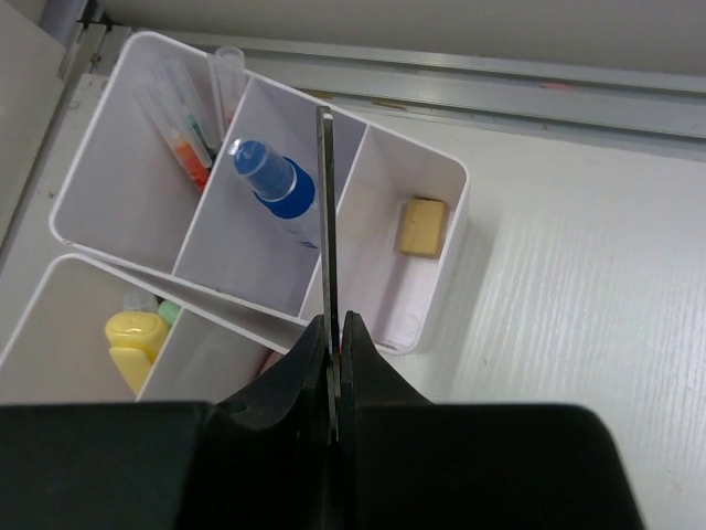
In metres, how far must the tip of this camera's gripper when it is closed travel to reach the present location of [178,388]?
0.087

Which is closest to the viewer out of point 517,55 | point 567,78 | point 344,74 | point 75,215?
point 75,215

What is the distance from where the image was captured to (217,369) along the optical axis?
0.209m

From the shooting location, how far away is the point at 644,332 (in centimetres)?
23.0

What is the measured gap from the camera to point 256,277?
22.5 centimetres

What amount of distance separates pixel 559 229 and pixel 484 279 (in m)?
0.052

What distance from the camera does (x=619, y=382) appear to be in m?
0.228

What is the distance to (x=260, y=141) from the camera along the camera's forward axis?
159 millimetres

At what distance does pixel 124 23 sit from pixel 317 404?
485mm

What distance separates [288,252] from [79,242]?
102mm

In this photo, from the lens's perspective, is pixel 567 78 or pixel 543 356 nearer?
pixel 543 356

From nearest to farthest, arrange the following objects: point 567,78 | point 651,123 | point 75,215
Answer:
point 75,215, point 651,123, point 567,78

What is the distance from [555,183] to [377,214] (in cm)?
10.9

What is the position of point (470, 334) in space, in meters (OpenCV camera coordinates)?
(0.067, 0.038, 0.252)

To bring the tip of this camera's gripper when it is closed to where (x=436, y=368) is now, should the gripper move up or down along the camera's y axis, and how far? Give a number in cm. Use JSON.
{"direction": "down", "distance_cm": 3.9}

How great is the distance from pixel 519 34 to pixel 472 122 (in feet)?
0.217

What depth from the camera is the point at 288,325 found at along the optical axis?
0.193m

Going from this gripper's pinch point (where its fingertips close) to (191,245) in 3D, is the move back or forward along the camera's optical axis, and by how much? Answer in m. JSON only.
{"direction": "forward", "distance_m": 0.031}

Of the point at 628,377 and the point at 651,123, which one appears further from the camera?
the point at 651,123

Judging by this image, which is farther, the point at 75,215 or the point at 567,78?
the point at 567,78

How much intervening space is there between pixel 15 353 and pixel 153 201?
8.6 centimetres

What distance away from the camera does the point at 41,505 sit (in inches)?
1.16

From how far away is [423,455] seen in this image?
0.102 ft

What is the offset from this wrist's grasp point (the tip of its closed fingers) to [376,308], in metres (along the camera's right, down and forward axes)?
(0.018, 0.005, 0.115)

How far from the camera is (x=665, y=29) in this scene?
0.840ft

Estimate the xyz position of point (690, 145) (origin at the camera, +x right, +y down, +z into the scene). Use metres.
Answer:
(0.198, -0.073, 0.255)

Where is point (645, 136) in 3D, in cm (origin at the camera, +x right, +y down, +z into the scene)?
(17.8, -8.1, 26.4)
